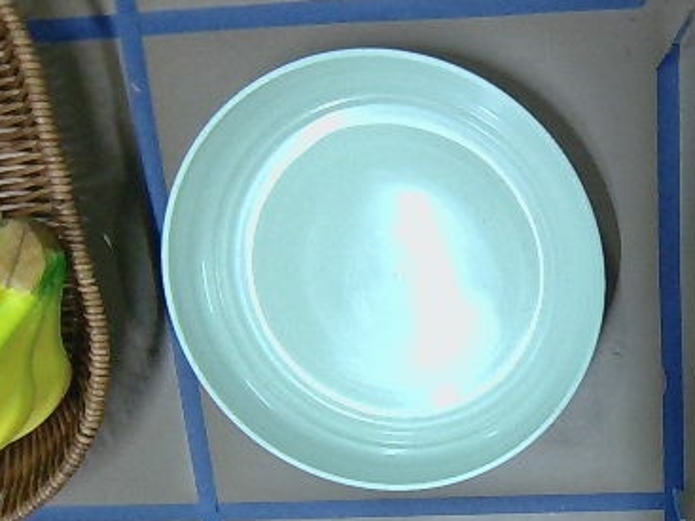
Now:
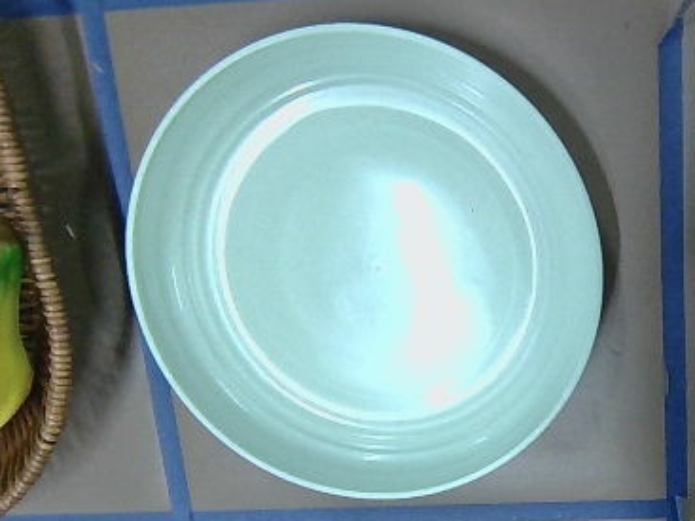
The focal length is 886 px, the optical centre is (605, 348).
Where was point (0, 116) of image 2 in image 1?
[48, 133]
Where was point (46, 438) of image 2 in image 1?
[85, 432]
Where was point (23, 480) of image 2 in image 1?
[63, 471]
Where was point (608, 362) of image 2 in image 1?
[610, 363]
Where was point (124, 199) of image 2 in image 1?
[159, 210]
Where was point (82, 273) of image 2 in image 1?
[118, 279]
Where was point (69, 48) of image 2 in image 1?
[109, 69]
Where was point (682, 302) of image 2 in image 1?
[679, 306]
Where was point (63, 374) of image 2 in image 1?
[102, 372]
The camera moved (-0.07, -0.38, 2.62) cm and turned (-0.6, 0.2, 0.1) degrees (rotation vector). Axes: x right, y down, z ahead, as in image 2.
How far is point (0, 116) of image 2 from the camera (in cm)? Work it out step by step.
In image 1: (48, 133)
Lens distortion: small
Without the rotation = (48, 133) rotated by (0.6, -0.2, -0.1) degrees = (42, 124)
Disparity in x = 42 - 0 = 42 px
Pixels from centre = 42 - 605 = -563 px
Depth = (focal length * move right - pixels from centre * move ahead) / disparity = (886 * (-0.07) - (-563) * 2.62) / 42 = (-62.02 - (-1475.06)) / 42 = 1413.04 / 42 = 33.6 cm
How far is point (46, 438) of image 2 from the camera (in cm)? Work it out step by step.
In image 1: (85, 432)
Lens distortion: small
Without the rotation = (85, 432) rotated by (0.6, -0.2, -0.1) degrees = (81, 424)
Disparity in x = 81 - 46 = 35 px
Pixels from centre = 81 - 605 = -524 px
Depth = (focal length * move right - pixels from centre * move ahead) / disparity = (886 * (-0.07) - (-524) * 2.62) / 35 = (-62.02 - (-1372.88)) / 35 = 1310.86 / 35 = 37.5 cm
